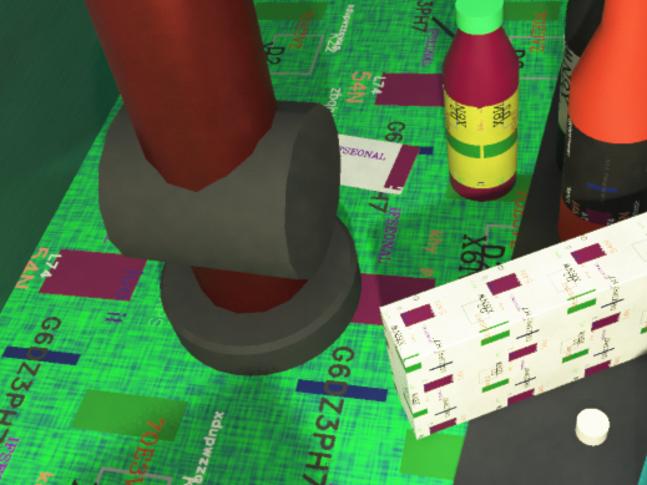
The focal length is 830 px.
(1) Which sits in front relative to the camera, the point at <318, 336> or the point at <216, 216>?
Solution: point at <216, 216>
(2) How far does the box seen at <546, 318> sit from the bottle seen at <621, 91>? (in millimetres) Leave out the unit.
Solution: 134
(3) Determine whether the bottle seen at <621, 91> is positioned at a distance of less than 1000 millimetres from the camera.
Solution: Yep.
